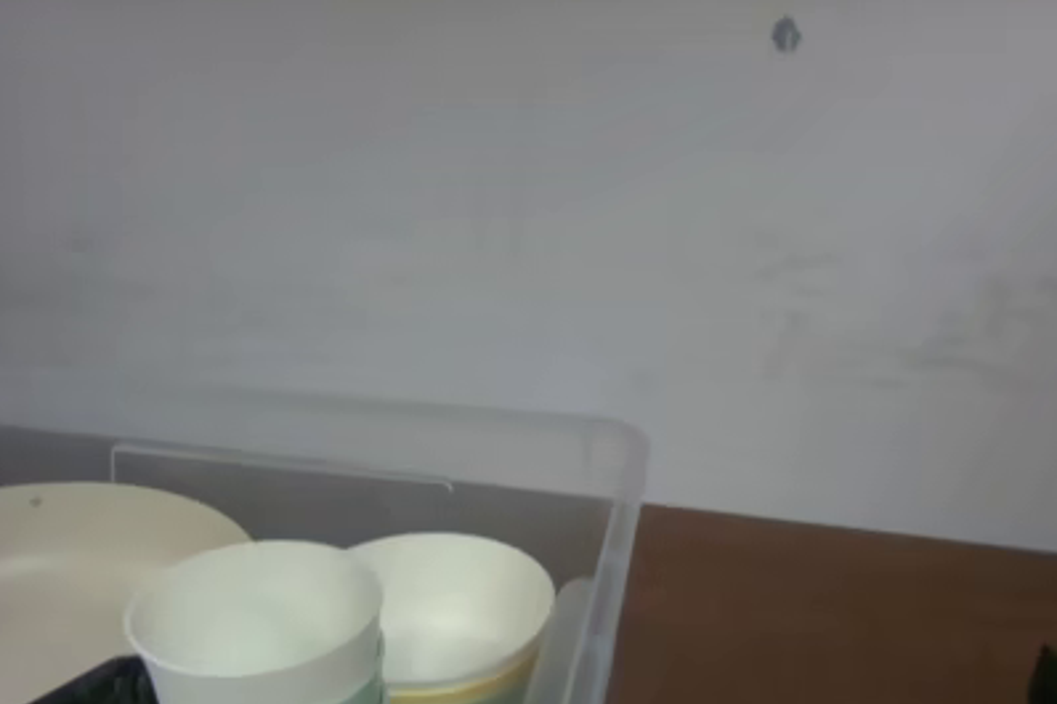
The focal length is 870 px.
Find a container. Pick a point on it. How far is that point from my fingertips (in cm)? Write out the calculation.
Where the fingertips would meet: pixel (572, 703), depth: about 9.5 cm
Container: pixel (253, 633), depth: about 27.9 cm
Forward = object depth - fingertip depth = 27.9 - 9.5 = 18.4 cm
Right of the fingertips: about -10.4 cm
Down from the fingertips: about 4.5 cm
Straight-line distance = sqrt(forward^2 + right^2 + down^2) = sqrt(18.4^2 + (-10.4)^2 + 4.5^2) = 21.6 cm
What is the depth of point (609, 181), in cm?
60.5
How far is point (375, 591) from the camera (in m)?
0.28
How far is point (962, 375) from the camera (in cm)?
59.8
